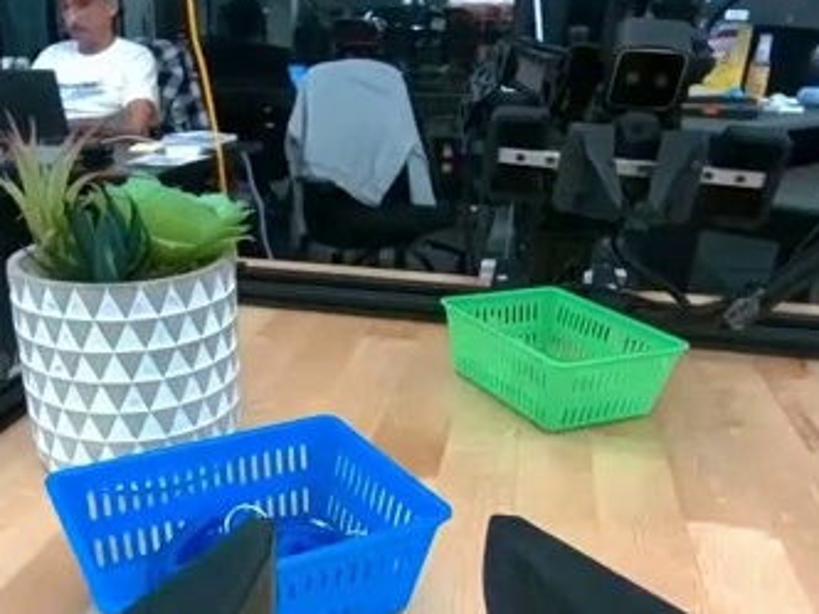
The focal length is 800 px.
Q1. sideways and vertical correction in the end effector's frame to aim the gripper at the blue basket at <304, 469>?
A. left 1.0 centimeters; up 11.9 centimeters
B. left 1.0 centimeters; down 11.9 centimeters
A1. B. left 1.0 centimeters; down 11.9 centimeters

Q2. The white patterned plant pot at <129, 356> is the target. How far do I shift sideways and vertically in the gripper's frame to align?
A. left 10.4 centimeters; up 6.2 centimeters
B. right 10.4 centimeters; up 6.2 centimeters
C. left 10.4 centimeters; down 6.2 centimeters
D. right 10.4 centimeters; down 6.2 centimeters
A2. C. left 10.4 centimeters; down 6.2 centimeters

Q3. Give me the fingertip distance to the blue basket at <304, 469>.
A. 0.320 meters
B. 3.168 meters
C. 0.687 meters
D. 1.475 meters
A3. A. 0.320 meters

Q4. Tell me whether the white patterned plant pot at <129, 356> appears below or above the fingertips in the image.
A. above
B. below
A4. A. above

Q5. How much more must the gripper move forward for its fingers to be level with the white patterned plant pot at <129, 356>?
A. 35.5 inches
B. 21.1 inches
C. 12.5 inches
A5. C. 12.5 inches

